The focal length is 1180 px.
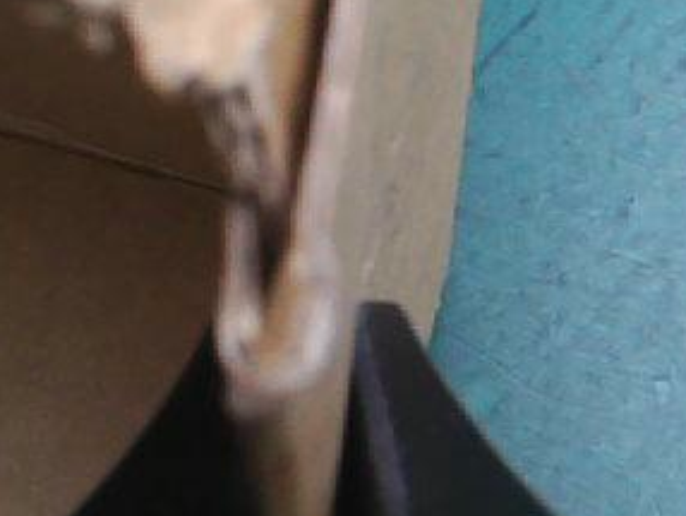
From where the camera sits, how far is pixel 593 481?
9.76 inches

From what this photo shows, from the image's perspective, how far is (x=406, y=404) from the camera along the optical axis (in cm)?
9.9

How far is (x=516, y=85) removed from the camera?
0.914 feet

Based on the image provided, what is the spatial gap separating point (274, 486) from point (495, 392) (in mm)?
171

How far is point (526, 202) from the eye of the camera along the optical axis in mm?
269

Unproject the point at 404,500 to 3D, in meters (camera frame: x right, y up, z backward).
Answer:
(0.004, -0.016, -0.086)

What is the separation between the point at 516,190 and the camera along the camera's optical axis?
27.0 centimetres

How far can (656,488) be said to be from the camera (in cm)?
24.7

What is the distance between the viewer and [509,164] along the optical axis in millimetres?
272

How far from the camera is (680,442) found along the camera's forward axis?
0.817 feet

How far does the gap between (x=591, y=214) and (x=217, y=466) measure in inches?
7.47

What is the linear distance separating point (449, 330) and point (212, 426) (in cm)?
16.9

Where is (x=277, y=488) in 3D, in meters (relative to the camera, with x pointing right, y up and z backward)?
(-0.005, -0.016, -0.089)

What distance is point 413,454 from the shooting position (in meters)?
0.092

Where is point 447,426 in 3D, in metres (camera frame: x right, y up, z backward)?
(0.008, -0.013, -0.097)
